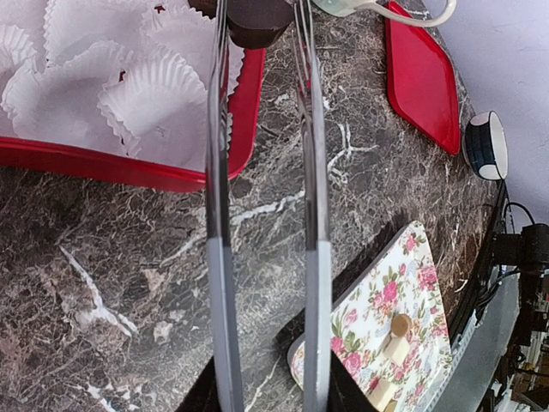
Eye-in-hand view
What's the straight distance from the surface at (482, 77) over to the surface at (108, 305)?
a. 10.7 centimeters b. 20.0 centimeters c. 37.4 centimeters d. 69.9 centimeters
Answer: d
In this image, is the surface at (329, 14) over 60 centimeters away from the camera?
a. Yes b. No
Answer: b
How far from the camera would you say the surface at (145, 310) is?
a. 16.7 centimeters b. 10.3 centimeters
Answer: a
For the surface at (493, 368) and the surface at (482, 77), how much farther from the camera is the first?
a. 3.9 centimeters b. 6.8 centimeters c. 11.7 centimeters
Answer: c
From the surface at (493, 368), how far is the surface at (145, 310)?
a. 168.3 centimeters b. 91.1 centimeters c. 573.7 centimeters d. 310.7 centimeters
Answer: b
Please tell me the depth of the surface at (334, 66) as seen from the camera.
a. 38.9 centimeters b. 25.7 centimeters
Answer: b
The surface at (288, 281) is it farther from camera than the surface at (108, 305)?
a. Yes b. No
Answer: a
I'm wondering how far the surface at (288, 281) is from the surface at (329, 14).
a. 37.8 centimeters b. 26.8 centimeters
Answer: b
